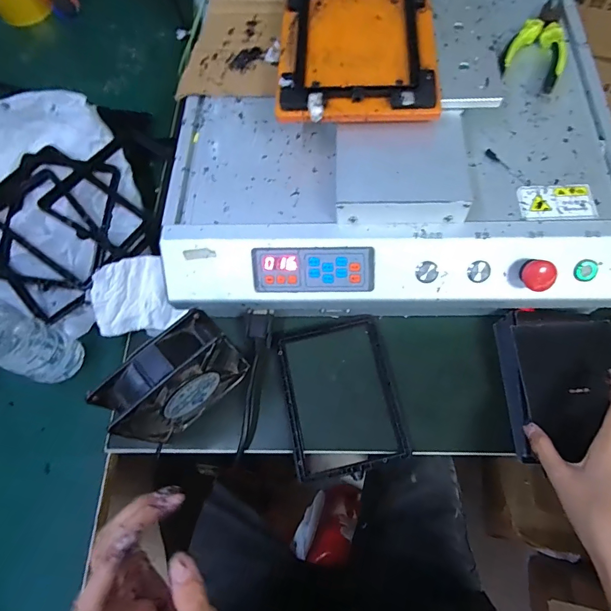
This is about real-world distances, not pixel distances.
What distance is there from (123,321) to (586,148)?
532 mm

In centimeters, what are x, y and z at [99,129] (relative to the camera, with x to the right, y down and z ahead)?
(-25.6, -22.1, 53.5)

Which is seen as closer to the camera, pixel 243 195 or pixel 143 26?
pixel 243 195

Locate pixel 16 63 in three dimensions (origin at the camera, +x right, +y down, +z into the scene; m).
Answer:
(-0.498, -0.419, 0.753)

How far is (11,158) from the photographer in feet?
1.757

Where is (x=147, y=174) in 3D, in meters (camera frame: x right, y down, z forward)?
(-0.226, -0.189, 0.606)

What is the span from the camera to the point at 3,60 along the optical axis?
0.756 metres

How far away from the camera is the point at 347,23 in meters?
0.419

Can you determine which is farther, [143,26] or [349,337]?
[143,26]

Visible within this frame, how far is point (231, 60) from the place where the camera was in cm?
47.1

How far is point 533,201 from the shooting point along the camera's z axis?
0.369 metres

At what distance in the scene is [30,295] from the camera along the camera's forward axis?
506 mm

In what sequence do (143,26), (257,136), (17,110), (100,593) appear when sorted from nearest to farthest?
(100,593) → (257,136) → (17,110) → (143,26)

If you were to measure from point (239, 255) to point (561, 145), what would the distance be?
13.57 inches

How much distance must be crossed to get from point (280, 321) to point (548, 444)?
304 mm

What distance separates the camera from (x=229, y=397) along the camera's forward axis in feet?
1.465

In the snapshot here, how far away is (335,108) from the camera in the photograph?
0.372m

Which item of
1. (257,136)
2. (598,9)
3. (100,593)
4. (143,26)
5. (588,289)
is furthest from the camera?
(598,9)

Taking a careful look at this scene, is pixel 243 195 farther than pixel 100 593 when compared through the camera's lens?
Yes

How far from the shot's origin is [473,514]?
1014 mm

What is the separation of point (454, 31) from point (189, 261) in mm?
359

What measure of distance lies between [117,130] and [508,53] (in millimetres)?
497

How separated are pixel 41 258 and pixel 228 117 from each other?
0.915ft
